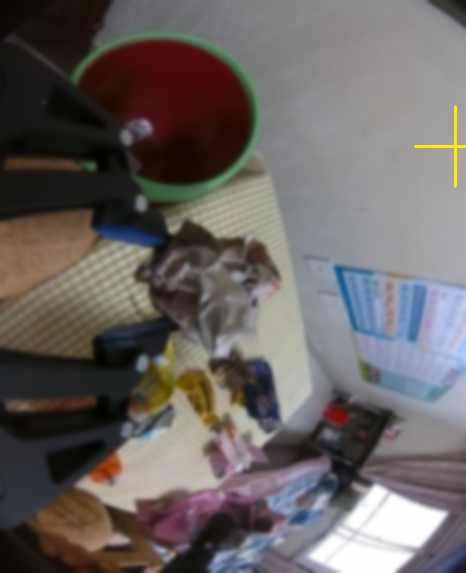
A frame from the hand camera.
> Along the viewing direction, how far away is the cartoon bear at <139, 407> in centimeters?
20.3
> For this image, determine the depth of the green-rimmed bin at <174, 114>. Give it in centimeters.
31.2
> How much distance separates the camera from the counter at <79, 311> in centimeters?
18.6
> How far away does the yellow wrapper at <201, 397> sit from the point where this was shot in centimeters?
26.6
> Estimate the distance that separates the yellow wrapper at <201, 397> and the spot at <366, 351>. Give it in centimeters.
98.5
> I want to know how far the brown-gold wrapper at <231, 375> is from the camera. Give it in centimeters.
30.1
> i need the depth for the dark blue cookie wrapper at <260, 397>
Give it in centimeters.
33.0
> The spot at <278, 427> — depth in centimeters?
29.4
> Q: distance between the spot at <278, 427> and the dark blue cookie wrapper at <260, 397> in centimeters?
6.0
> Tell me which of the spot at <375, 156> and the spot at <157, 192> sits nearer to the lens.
spot at <157, 192>
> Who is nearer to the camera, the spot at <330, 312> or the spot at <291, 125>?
spot at <291, 125>
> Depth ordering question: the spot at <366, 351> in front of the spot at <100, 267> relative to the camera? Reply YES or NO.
NO
